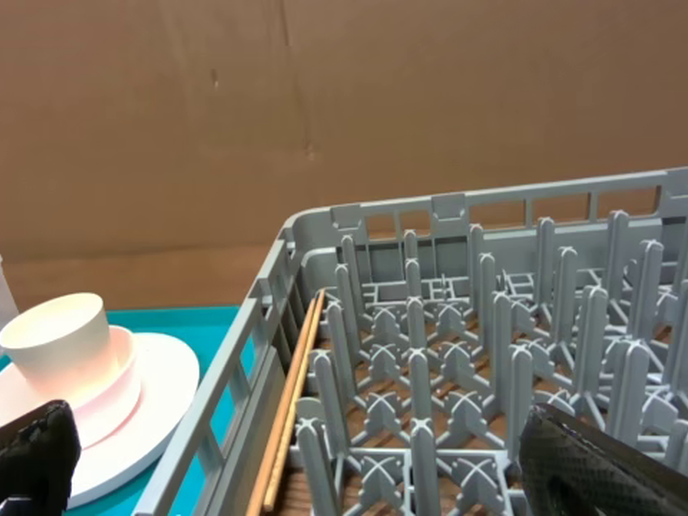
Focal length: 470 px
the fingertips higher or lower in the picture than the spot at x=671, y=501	higher
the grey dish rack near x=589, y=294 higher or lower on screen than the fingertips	higher
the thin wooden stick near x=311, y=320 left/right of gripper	right
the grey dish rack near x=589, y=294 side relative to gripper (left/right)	right
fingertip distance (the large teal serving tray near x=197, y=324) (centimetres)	41.4
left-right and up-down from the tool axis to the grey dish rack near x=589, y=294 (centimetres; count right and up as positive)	(17.1, -6.2)
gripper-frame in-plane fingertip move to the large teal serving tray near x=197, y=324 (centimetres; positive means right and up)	(-10.8, -20.0)
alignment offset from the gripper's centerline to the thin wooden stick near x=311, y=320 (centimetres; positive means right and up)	(1.1, -15.8)
